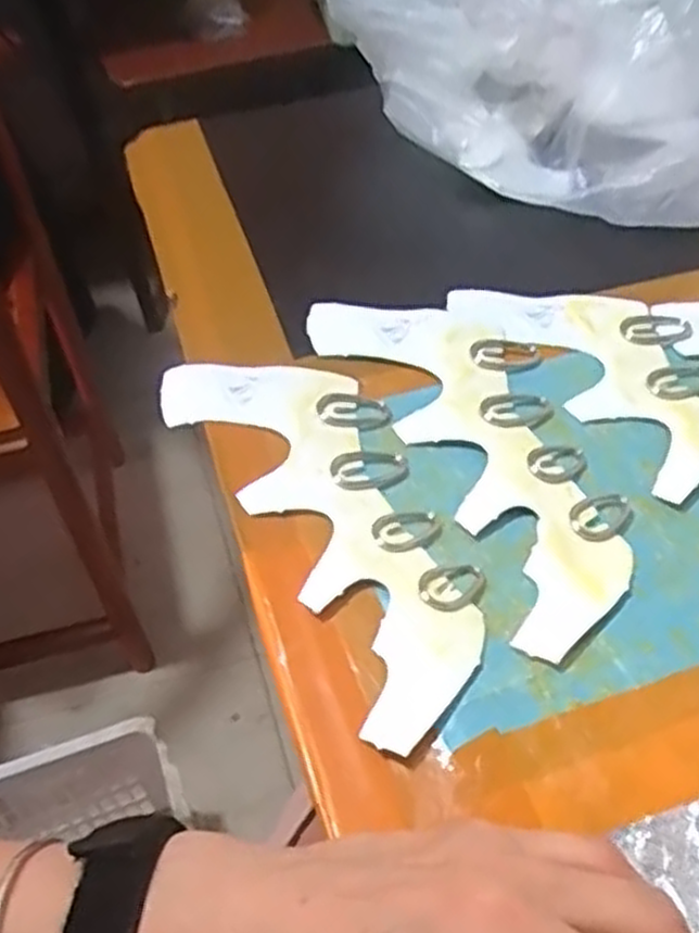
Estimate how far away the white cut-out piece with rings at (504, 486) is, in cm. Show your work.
Opposite edges: (317, 303), (558, 664)
Physical size: about 18.9 cm
Apparent size = sqrt((558 - 317)^2 + (664 - 303)^2) = 434 px
Focal length: about 850 px
Distance = focal length * physical size / apparent size = 850 * 18.9 / 434 = 37.0 cm
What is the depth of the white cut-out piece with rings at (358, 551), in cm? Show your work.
Opposite edges: (185, 363), (422, 741)
Physical size: about 18.2 cm
Apparent size = sqrt((422 - 185)^2 + (741 - 363)^2) = 446 px
Distance = focal length * physical size / apparent size = 850 * 18.2 / 446 = 34.7 cm
